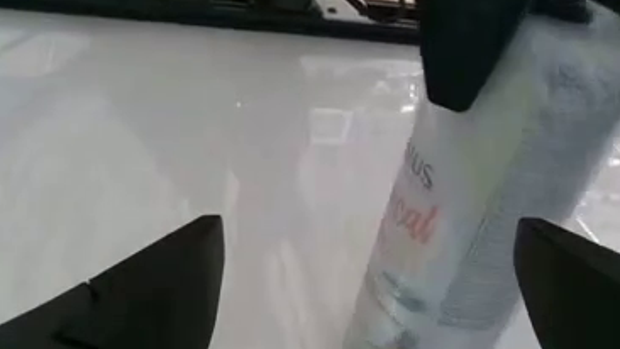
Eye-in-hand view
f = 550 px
Question: the depth at the spot at pixel (131, 297) in cm? Tell me briefly.
Answer: Depth: 7 centimetres.

Question: the depth at the spot at pixel (615, 336) in cm? Answer in a sentence.
Answer: It's 8 centimetres away.

Question: What distance separates the spot at pixel (597, 58) from the spot at pixel (395, 49) in cm? Tell me briefly.
Answer: About 40 centimetres apart.

Question: Camera distance of the spot at pixel (70, 327) in cm? Answer in a sentence.
Answer: The spot at pixel (70, 327) sits about 6 centimetres away.

Question: Would the spot at pixel (470, 236) be farther from the viewpoint than the spot at pixel (597, 58)?
Answer: Yep.

